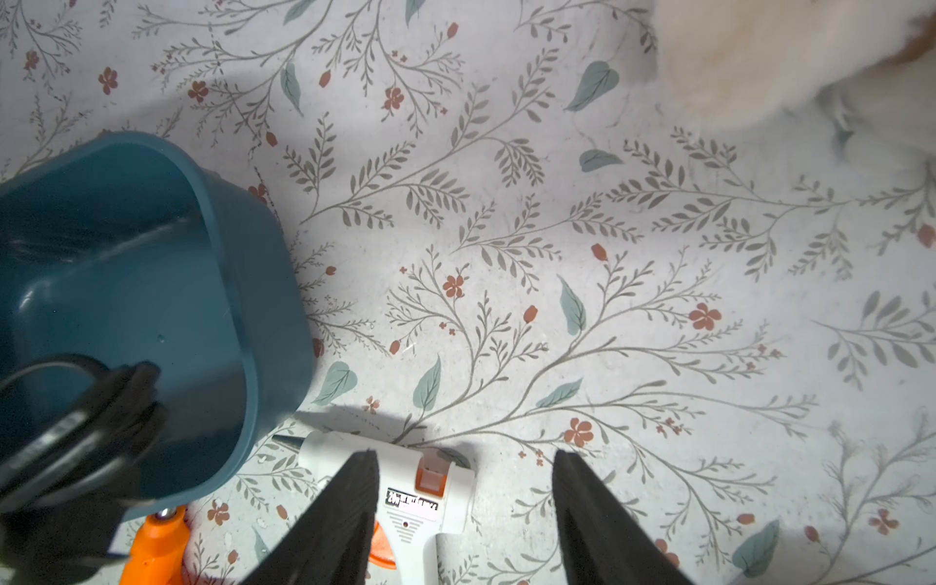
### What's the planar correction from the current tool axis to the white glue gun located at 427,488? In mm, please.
21 mm left; 86 mm down

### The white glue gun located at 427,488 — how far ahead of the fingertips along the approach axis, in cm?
5 cm

